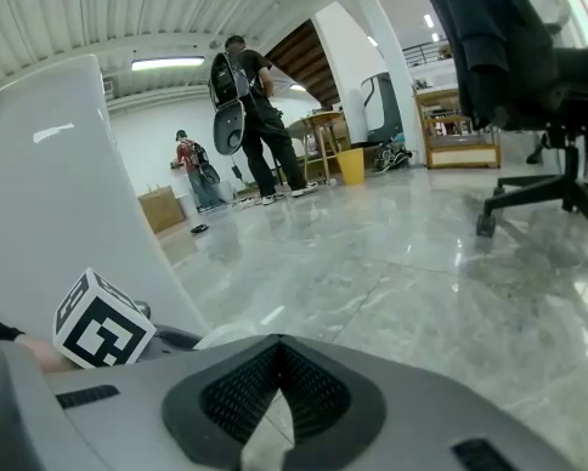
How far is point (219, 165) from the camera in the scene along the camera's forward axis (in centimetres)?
387.4

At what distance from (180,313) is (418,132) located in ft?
8.43

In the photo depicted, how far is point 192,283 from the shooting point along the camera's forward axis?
0.57 m

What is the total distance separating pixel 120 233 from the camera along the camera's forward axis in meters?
0.19

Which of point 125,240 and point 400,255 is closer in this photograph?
point 125,240

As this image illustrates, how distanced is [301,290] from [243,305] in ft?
0.47

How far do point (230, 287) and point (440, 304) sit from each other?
1.633 ft

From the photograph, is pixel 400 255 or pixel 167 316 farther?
pixel 400 255

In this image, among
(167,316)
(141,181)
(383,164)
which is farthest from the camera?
(141,181)

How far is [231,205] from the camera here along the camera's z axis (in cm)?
245.4

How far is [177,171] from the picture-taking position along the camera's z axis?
10.884 feet

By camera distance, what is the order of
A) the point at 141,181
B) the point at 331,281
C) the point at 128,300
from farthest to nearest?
the point at 141,181 → the point at 331,281 → the point at 128,300

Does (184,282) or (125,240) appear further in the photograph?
(184,282)

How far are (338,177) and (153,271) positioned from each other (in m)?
2.28

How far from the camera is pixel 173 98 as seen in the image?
116.83 inches

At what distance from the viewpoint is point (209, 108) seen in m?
3.58

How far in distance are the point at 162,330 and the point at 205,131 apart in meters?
4.58

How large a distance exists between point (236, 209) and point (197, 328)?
5.957 feet

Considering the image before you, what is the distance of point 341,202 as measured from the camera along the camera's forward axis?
1.07 meters

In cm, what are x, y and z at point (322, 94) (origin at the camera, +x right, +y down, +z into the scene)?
(74.3, -348.2, 395.8)

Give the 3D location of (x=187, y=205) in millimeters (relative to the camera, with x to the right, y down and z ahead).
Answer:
(-1907, -561, 3010)

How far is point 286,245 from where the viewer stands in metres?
0.67

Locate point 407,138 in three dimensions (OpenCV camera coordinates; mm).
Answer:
(1350, -1151, 1900)
